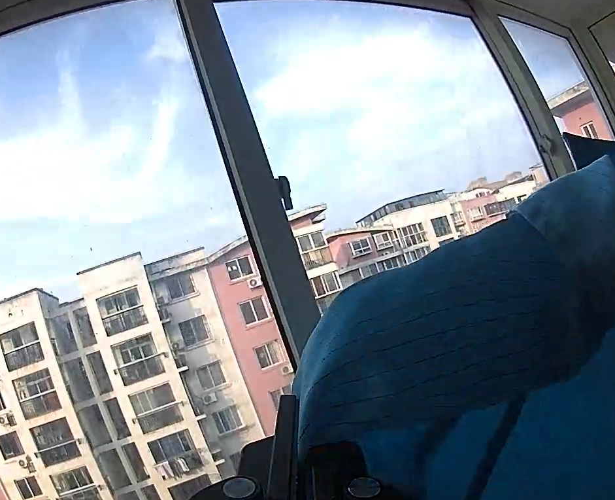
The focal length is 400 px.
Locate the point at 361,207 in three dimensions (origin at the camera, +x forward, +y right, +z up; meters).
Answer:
(0.673, 0.091, 0.072)

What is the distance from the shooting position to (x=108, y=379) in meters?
0.472

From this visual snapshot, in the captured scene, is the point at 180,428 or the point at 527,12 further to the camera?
the point at 527,12

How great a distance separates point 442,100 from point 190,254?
0.639 metres

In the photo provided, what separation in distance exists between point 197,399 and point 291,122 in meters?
0.461

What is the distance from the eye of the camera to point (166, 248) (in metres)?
0.526

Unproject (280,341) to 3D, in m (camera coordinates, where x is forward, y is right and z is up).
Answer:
(0.568, -0.040, -0.131)

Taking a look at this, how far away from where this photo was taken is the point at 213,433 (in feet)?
1.671

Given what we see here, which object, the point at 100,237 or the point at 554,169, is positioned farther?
the point at 554,169

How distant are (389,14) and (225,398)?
2.911 ft

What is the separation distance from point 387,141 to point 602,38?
5.139 feet

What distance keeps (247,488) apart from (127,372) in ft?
1.588

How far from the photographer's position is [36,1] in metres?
0.533

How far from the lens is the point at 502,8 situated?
106.0 centimetres

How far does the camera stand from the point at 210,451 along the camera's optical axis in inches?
19.78

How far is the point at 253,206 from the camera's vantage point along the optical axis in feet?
1.854

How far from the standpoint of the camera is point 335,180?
0.664 m

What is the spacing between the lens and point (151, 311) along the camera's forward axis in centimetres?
51.1

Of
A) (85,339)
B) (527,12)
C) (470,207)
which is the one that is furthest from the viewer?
(527,12)

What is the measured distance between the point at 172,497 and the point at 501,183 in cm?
89.9

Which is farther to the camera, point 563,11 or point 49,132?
point 563,11

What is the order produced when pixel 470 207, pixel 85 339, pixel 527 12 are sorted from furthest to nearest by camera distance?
pixel 527 12, pixel 470 207, pixel 85 339

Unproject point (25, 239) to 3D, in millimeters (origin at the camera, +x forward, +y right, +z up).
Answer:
(448, -380, 26)
